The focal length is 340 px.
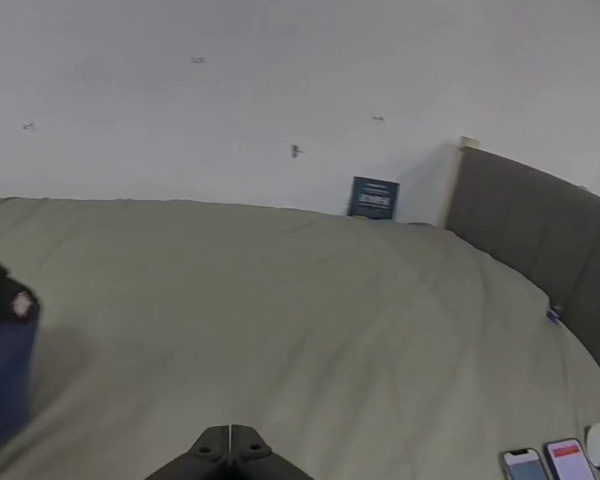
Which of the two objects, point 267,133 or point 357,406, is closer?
point 357,406

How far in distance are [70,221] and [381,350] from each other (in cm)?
79.9

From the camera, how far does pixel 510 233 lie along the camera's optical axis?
0.83m

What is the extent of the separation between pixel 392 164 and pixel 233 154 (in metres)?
0.56

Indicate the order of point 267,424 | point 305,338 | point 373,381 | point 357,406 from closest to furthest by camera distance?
point 267,424 < point 357,406 < point 373,381 < point 305,338

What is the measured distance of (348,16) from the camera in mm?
975

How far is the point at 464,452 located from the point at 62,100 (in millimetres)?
1396

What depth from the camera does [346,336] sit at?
0.49 m

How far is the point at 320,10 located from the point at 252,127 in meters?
0.47

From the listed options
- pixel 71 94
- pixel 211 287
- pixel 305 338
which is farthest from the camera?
pixel 71 94

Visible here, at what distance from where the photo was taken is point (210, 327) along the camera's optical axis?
17.73 inches

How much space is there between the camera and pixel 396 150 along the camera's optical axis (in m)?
1.16

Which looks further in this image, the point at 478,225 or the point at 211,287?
the point at 478,225

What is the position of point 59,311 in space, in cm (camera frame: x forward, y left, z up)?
(40.6, 36.1, -10.0)

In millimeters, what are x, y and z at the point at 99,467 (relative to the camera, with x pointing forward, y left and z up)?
(218, 177, -209)

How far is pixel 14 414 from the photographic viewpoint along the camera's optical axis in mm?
209

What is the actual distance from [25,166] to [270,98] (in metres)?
0.95

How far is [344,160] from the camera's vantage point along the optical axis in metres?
1.15

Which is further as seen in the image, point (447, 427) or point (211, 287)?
point (211, 287)

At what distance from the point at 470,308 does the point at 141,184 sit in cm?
105.2

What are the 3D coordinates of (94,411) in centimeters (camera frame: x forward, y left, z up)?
(27.3, 21.3, -18.0)

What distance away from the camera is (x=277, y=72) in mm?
1017

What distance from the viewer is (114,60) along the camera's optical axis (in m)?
0.91
